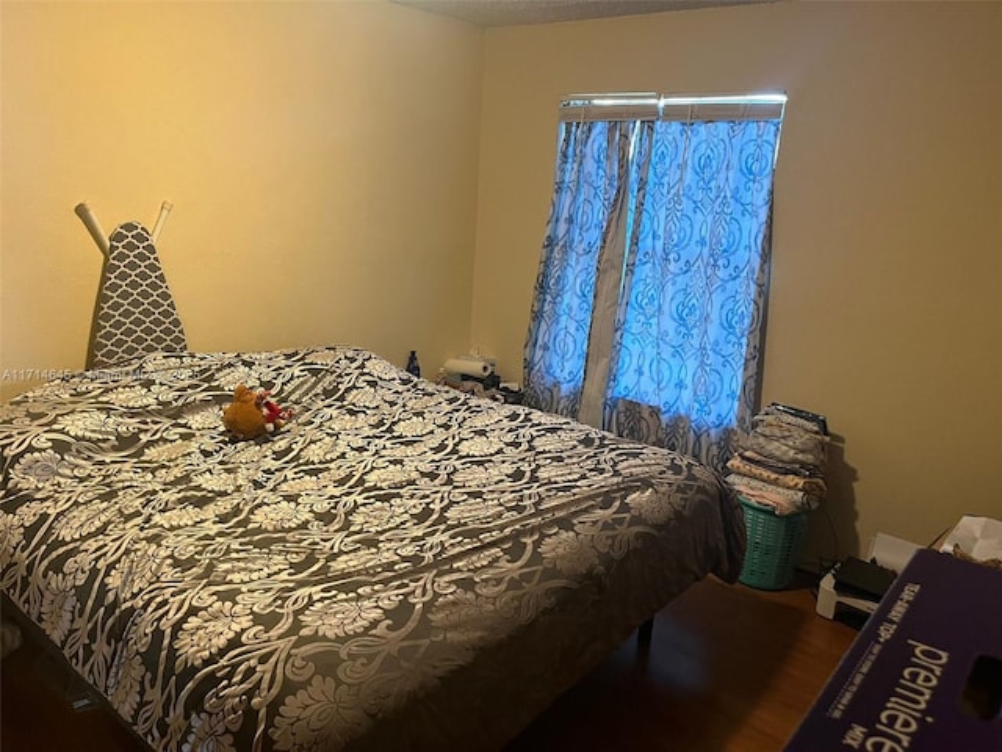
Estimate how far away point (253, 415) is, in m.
2.61
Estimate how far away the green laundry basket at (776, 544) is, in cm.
306.2
